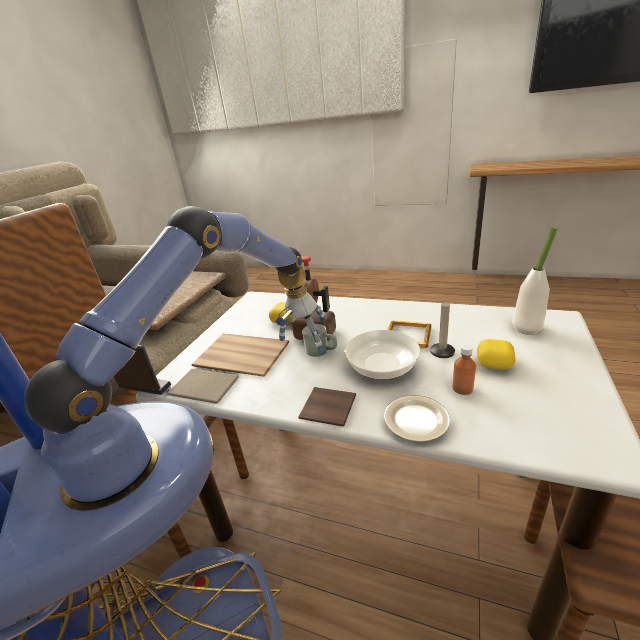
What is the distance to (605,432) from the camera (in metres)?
0.816

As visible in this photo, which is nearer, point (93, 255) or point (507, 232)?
point (93, 255)

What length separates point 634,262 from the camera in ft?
9.414

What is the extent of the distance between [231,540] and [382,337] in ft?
3.275

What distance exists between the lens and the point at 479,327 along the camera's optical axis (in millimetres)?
1220

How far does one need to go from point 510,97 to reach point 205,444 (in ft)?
9.893

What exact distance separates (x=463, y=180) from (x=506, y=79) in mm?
684

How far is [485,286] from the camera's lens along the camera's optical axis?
307.2cm

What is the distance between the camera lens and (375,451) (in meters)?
1.754

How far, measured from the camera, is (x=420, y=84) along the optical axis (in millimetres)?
2751

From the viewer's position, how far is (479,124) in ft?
9.049

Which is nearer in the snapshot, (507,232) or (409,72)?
(409,72)

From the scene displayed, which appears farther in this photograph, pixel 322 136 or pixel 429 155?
pixel 322 136

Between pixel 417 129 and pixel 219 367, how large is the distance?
258.5 cm

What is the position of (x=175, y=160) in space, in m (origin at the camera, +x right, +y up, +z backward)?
(-1.411, 1.557, -3.714)

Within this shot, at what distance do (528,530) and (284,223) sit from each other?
3.068m

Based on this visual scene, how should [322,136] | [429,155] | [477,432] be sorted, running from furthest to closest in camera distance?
[322,136]
[429,155]
[477,432]

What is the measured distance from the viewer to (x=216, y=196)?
3767 mm

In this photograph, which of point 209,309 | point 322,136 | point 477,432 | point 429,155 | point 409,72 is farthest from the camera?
point 322,136

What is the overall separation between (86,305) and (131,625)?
3.231 ft

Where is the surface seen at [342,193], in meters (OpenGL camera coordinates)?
(0.198, 1.110, -3.338)

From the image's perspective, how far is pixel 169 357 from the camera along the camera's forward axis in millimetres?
1779

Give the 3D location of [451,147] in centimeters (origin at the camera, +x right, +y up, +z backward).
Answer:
(99.9, 131.0, -288.9)
